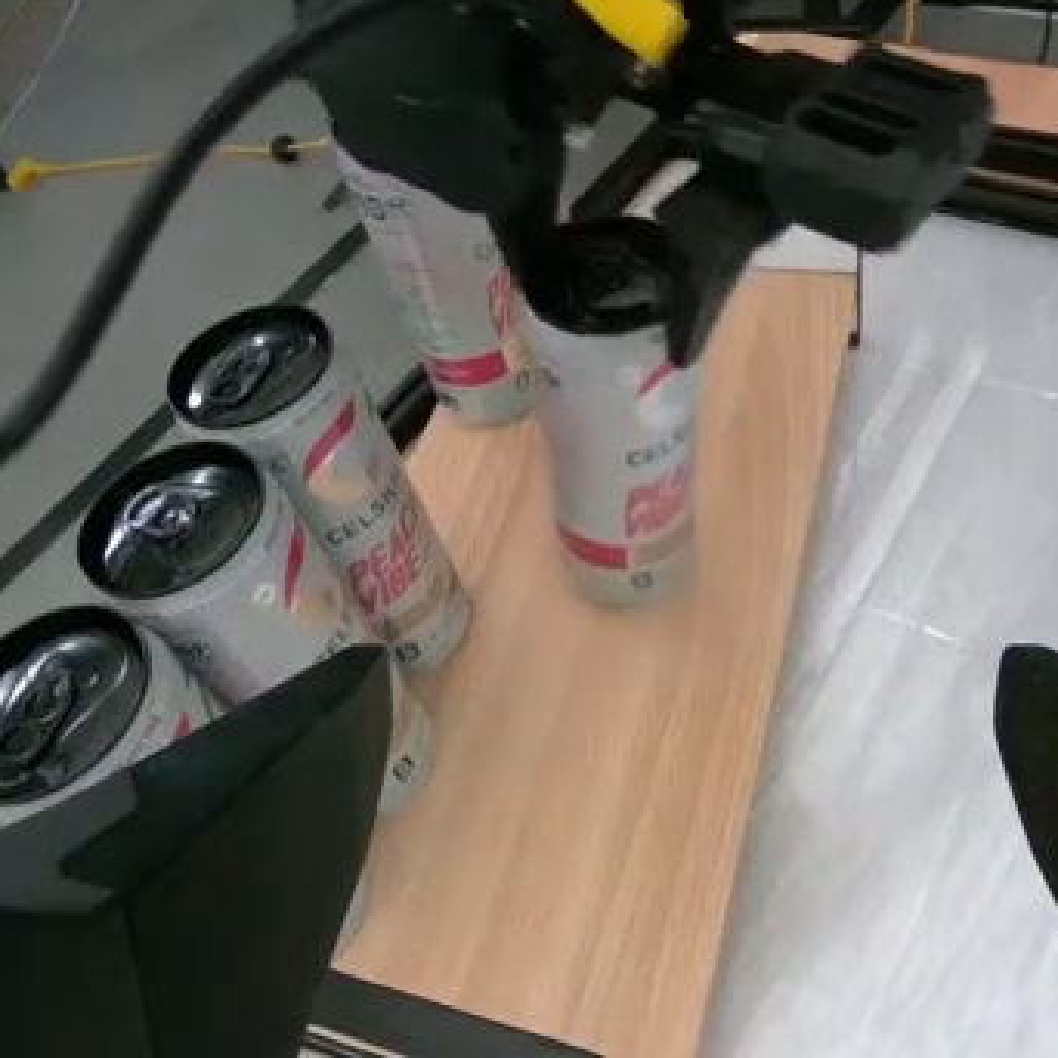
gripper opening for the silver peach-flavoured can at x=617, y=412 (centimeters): 5.1
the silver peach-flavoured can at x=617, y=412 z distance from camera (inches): 12.6
